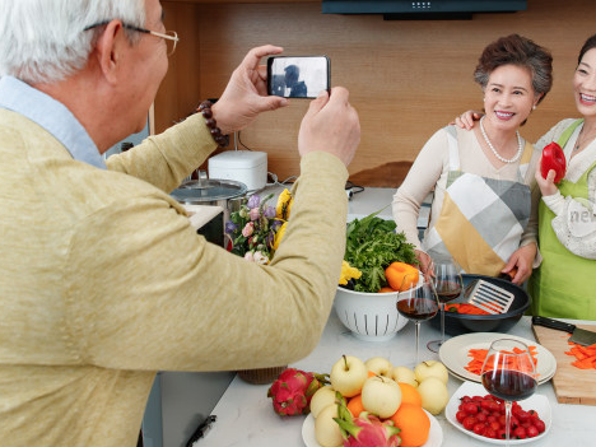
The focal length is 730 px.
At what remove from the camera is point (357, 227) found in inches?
63.1

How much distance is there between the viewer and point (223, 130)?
1417mm

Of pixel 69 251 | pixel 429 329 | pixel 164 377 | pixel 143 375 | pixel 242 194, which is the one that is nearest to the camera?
pixel 69 251

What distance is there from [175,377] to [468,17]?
240 cm

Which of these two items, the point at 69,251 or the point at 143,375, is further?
the point at 143,375

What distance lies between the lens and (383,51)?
3242mm

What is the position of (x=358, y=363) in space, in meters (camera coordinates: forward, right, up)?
(1.18, 0.10, -0.23)

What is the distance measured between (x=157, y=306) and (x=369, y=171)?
2679 millimetres

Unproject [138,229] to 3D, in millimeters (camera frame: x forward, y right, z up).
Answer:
(734, -157, -6)

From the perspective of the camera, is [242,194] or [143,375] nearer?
[143,375]

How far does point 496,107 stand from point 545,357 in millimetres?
827

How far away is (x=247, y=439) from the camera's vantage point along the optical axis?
1.19 metres

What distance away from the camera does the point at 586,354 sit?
4.65 feet

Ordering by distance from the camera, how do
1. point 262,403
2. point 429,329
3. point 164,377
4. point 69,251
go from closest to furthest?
point 69,251
point 164,377
point 262,403
point 429,329

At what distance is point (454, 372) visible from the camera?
1.35 m

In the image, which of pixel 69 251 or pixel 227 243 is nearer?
pixel 69 251

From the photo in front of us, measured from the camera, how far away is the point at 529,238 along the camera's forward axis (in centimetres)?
205

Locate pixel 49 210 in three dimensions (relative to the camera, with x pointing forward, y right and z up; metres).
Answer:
(0.71, -0.24, 0.01)

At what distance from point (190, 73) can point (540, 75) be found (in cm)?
187

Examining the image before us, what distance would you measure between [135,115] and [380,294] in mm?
695

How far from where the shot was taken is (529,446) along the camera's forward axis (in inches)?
45.0

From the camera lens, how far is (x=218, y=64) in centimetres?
346

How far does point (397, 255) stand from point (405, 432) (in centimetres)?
49
